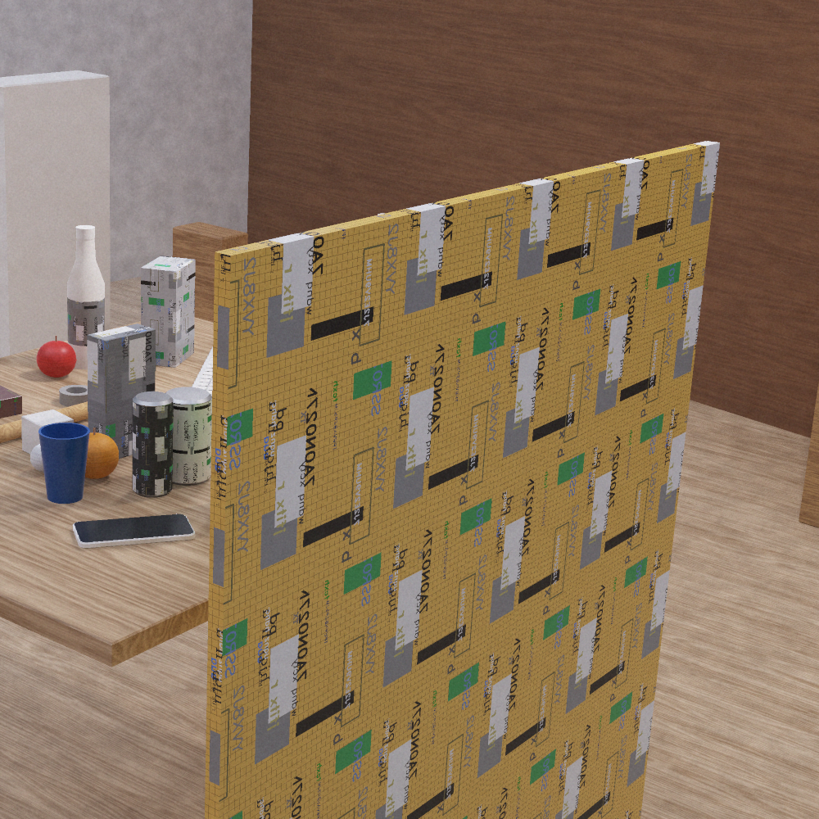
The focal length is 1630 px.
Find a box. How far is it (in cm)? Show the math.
Position in the image: (119, 380)
Opposite edges: (121, 327), (121, 457)
Size in the image = 457 - 327 = 130 px
True size ≈ 18.5 cm
Distance = focal length · true size / size in the image = 1630 · 18.5 / 130 = 232.0 cm
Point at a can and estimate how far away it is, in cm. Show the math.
Position in the image: (152, 444)
Opposite edges: (153, 391), (153, 497)
Size in the image = 497 - 391 = 106 px
True size ≈ 14.1 cm
Distance = focal length · true size / size in the image = 1630 · 14.1 / 106 = 216.8 cm
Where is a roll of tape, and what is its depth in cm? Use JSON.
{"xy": [73, 395], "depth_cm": 248.8}
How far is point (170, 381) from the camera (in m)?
2.64
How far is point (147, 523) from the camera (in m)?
2.06
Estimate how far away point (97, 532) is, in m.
2.03
